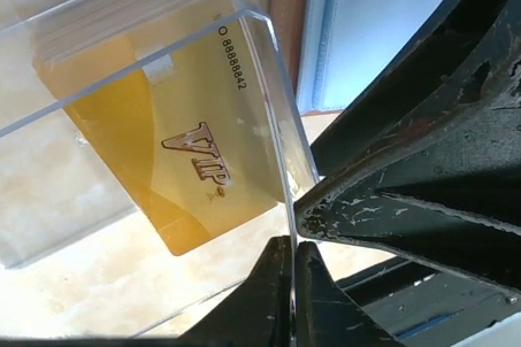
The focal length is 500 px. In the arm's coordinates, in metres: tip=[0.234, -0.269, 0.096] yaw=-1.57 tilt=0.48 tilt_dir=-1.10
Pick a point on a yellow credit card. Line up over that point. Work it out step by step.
Yellow credit card: at (174, 125)
Going straight down, the gripper lands at: (249, 188)
Error right in the picture ≈ -0.022 m
Error up in the picture ≈ 0.029 m
Picture right, in the arm's axes = (cos(yaw), sin(yaw)) = (cos(-1.57), sin(-1.57)) = (0.001, -1.000)
Picture up, in the arm's axes = (-sin(yaw), cos(yaw)) = (1.000, 0.001)
Move = error right * picture right + error up * picture up = -0.022 * (0.001, -1.000) + 0.029 * (1.000, 0.001) = (0.029, 0.022) m
Target = tip + move = (0.234, -0.269) + (0.029, 0.022) = (0.263, -0.247) m
Length of the move = sqrt(0.029^2 + 0.022^2) = 0.036 m
Lined up before moving (within 0.02 m)? 0.036 >= 0.02, so no
